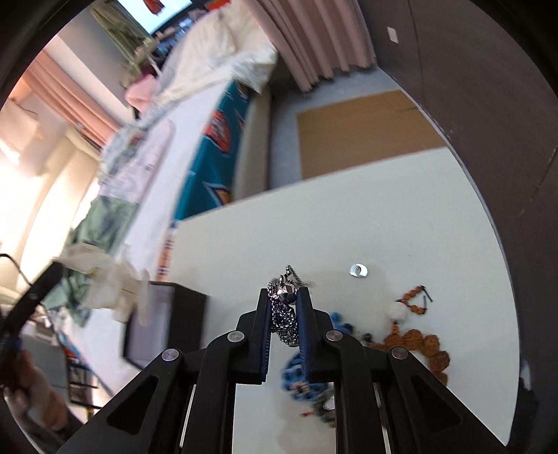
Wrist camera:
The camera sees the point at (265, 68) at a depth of 84 cm.
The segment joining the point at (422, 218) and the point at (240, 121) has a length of 78 cm.
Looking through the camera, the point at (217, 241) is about 29 cm away.
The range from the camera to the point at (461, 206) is 17 cm.
